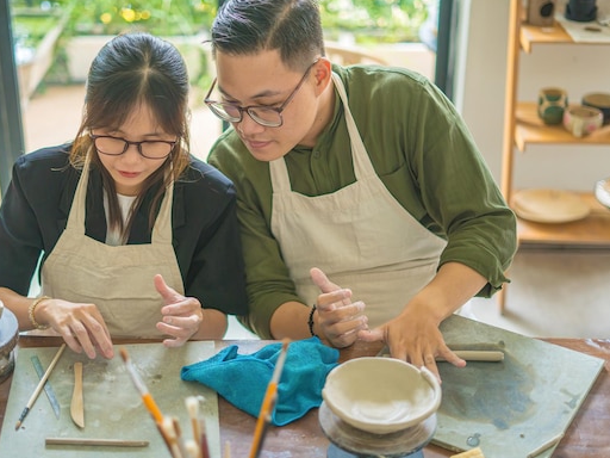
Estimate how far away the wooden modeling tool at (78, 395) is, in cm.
164.3
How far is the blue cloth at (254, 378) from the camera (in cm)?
166.4
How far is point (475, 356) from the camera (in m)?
1.746
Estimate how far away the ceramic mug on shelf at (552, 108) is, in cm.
342.2
